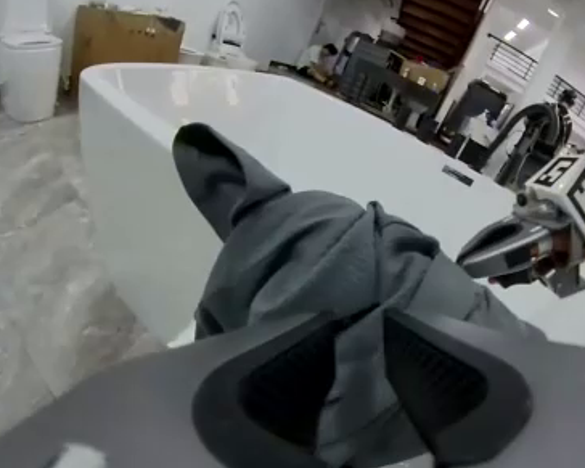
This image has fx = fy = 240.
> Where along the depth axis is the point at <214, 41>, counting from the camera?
The camera is 2.17 m from the point at <214, 41>.
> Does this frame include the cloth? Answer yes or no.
Yes.
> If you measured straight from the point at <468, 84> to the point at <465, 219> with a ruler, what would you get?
Roughly 3.03 m in a straight line.
